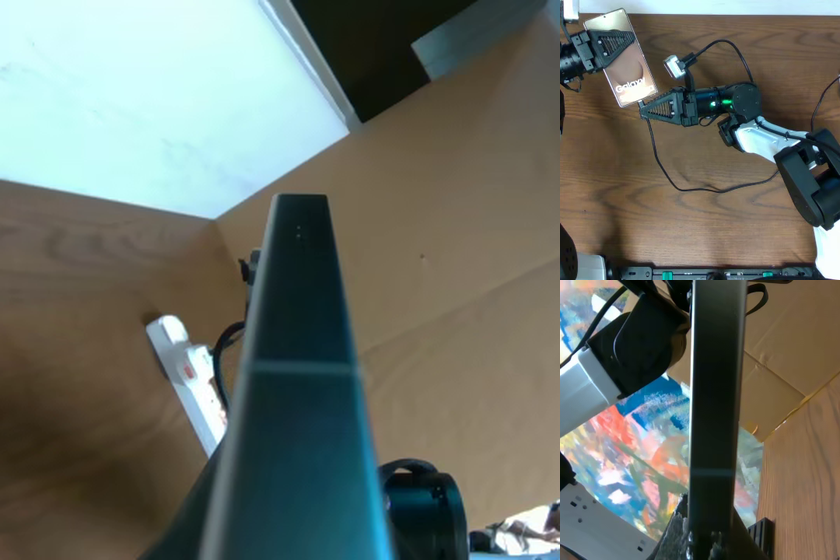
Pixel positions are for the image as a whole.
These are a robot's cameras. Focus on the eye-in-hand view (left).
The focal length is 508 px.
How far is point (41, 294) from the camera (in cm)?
55.2
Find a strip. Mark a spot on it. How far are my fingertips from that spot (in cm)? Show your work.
Where the fingertips would meet: pixel (282, 459), depth ≈ 9.5 cm
Strip: pixel (193, 381), depth ≈ 68.5 cm
Ahead = object depth - fingertip depth = 68.5 - 9.5 = 59.0 cm
Right of the fingertips ≈ -12.7 cm
Down from the fingertips ≈ 10.3 cm
Straight-line distance = √(ahead² + right² + down²) = √(59.0² + (-12.7)² + 10.3²) = 61.2 cm
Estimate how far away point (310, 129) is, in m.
0.926
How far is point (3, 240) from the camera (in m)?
0.541
